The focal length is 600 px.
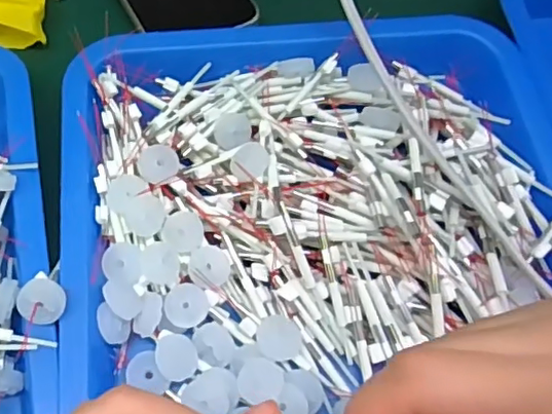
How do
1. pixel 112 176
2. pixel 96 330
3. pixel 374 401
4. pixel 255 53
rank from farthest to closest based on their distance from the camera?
pixel 255 53, pixel 112 176, pixel 96 330, pixel 374 401

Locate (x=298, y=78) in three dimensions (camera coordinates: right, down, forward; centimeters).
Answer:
(1.1, -7.4, 34.4)

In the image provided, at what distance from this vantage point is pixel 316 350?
299 millimetres

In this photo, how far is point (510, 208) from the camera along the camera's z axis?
320 millimetres

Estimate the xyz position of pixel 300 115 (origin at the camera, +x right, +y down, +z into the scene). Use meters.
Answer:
(0.012, -0.052, 0.342)

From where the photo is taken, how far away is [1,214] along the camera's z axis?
28.0 centimetres

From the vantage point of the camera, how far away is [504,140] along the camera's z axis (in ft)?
1.146

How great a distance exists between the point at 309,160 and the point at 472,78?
115mm

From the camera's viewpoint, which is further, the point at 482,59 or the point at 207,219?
the point at 482,59

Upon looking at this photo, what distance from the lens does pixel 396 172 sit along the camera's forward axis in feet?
1.036

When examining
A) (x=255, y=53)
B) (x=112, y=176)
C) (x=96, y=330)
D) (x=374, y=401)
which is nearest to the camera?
(x=374, y=401)

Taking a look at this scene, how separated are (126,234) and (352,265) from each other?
0.114 meters

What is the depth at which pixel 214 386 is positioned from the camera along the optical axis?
0.278 metres

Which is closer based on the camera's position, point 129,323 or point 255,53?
point 129,323

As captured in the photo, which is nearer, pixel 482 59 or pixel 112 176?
pixel 112 176

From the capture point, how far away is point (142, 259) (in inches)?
11.33

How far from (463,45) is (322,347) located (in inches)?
7.66

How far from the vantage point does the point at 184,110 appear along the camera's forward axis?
1.065ft

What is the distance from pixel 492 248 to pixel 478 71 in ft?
0.364

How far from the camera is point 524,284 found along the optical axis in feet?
0.993

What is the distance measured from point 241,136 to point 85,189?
8.9 cm

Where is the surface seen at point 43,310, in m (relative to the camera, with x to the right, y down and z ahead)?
(-0.103, 0.046, 0.251)

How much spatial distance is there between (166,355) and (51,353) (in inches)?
2.03
